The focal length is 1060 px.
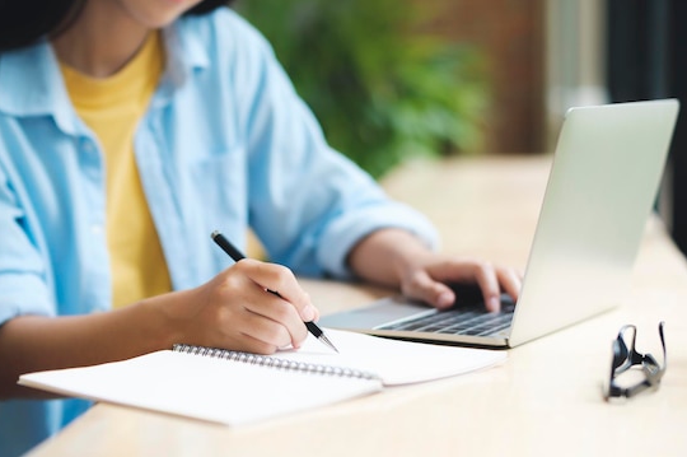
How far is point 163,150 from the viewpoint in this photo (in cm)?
146

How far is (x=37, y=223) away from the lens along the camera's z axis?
4.28ft

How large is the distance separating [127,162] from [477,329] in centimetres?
61

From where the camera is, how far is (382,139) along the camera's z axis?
15.7 ft

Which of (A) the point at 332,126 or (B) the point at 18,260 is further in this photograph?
(A) the point at 332,126

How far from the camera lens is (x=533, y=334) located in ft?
3.31

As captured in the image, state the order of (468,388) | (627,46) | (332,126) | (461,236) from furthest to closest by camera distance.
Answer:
(332,126)
(627,46)
(461,236)
(468,388)

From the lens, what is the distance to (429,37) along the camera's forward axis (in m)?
5.50

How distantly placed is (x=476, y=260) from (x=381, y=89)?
370 cm

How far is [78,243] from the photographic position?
1.32m

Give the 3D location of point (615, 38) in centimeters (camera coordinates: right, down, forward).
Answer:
(94, -66, 368)

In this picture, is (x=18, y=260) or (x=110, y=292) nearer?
(x=18, y=260)

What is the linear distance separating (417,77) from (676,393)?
4.12 meters

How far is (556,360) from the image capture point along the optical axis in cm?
94

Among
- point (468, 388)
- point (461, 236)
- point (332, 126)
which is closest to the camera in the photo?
point (468, 388)

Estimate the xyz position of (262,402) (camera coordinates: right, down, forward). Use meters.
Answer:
(-0.06, 0.13, 0.78)

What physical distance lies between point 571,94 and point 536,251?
4.42 meters

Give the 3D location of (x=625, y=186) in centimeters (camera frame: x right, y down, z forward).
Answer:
(28, -4, 106)

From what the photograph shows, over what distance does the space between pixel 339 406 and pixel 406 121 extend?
401 centimetres

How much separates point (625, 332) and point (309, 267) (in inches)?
22.8

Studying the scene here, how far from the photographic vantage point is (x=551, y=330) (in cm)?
104

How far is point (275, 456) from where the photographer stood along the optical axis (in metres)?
0.69

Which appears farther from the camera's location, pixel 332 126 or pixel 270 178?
pixel 332 126
